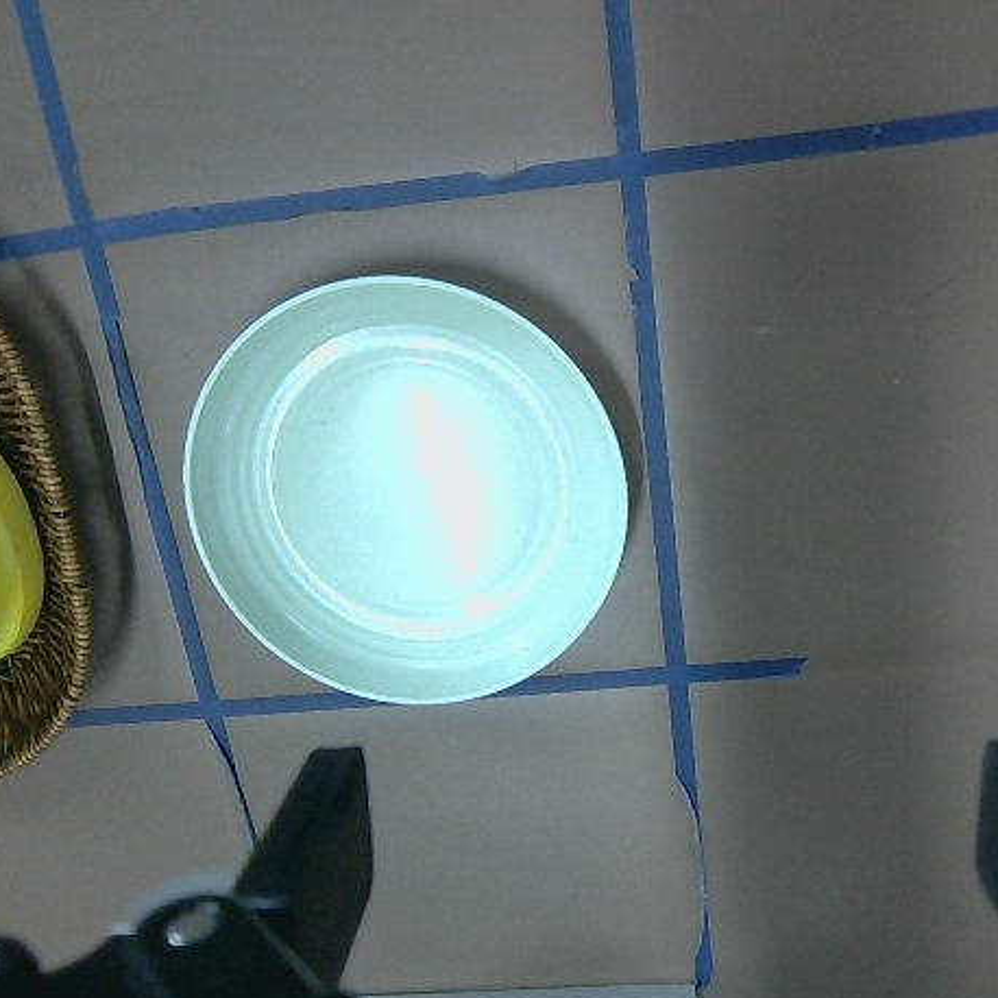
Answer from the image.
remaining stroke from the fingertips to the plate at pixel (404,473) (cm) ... 30.6
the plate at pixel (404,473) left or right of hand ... left
